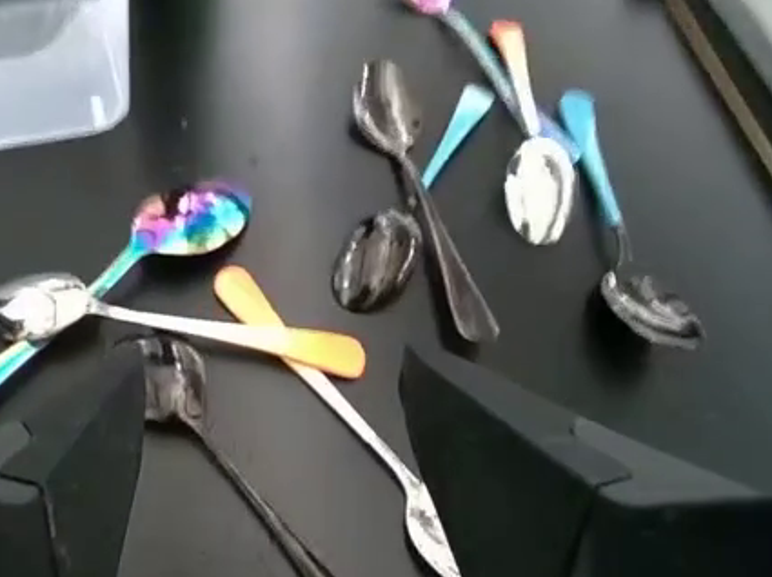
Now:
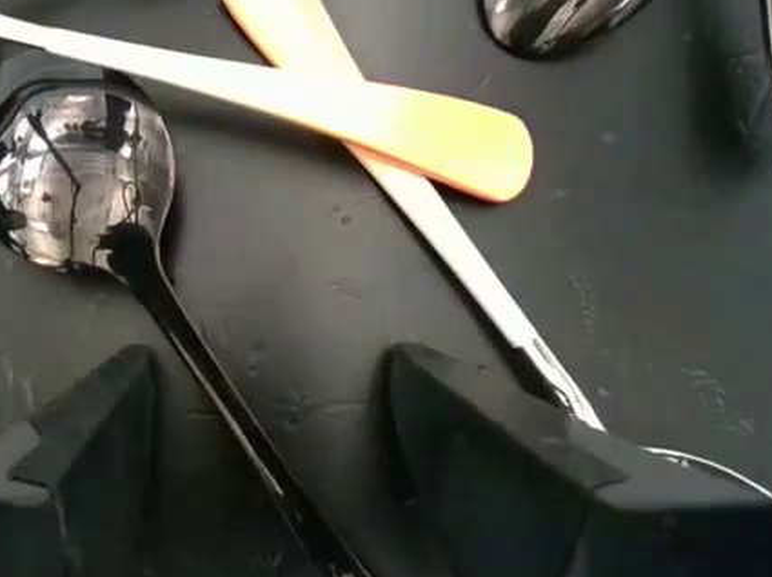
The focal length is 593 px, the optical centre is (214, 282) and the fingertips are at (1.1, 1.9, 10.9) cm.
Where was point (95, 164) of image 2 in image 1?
[162, 372]
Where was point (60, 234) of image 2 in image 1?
[153, 407]
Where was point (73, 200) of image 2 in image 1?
[155, 390]
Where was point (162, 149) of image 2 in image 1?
[195, 365]
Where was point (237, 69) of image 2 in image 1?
[227, 326]
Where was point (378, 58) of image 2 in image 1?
[290, 316]
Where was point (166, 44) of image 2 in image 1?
[194, 316]
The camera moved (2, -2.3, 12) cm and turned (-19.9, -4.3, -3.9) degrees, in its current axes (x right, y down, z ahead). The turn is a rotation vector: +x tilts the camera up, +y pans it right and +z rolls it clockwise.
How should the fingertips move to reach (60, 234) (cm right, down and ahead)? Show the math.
In image 1: (153, 407)
Lens distortion: small
Without the rotation = (153, 407) rotated by (19.9, 4.3, 3.9) degrees = (197, 196)
Parallax in x = 197 - 60 = 137 px
Pixels from centre = 197 - 214 = -17 px
Depth = (focal length × move right - pixels from centre × move ahead) / parallax = (593 × 2 - (-17) × 12) / 137 = (1186 - (-204)) / 137 = 1390 / 137 = 10.1 cm
Right of the camera = (x - centre x) × depth / focal length = (60 - 214) × 10.1 / 593 = -2.6 cm
Down from the camera = (y - centre y) × depth / focal length = (234 - 282) × 10.1 / 593 = -0.8 cm
Offset = (right, down, depth) - fingertips = (-2.6, -0.8, 10.1) - (1.1, 1.9, 10.9) = (-3.7, -2.7, -0.8) cm
Between the fingers? no
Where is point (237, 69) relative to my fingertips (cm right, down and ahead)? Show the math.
In image 1: (227, 326)
Lens distortion: too large to triangulate
Depth by eye ≈ 10.6 cm
Right of the camera = (x - centre x) × depth / focal length = (237 - 214) × 10.6 / 593 = 0.4 cm
Down from the camera = (y - centre y) × depth / focal length = (69 - 282) × 10.6 / 593 = -3.8 cm
Offset = (right, down, depth) - fingertips = (0.4, -3.8, 10.6) - (1.1, 1.9, 10.9) = (-0.7, -5.7, -0.3) cm
Between the fingers? no
